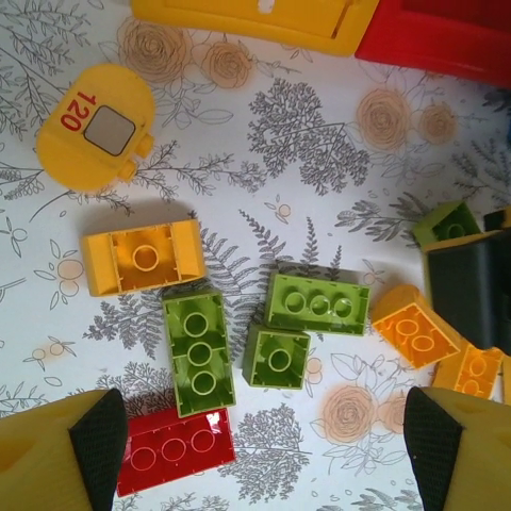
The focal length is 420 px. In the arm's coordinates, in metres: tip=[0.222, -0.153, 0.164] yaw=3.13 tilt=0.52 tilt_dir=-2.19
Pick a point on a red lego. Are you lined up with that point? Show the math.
Red lego: at (174, 463)
Spot straight below the gripper: (185, 314)
Gap right in the picture ≈ -0.007 m
Gap up in the picture ≈ -0.080 m
Picture right, in the arm's axes = (cos(yaw), sin(yaw)) = (cos(3.13), sin(3.13)) = (-1.000, 0.012)
Picture up, in the arm's axes = (-sin(yaw), cos(yaw)) = (-0.012, -1.000)
Move = gap right · picture right + gap up · picture up = -0.007 · (-1.000, 0.012) + (-0.080) · (-0.012, -1.000) = (0.008, 0.080) m
Goal = tip + move = (0.222, -0.153) + (0.008, 0.080) = (0.230, -0.073) m
Length of the move = √(0.008² + 0.080²) = 0.080 m
Lined up (within 0.02 m)? 0.080 ≥ 0.02, so no
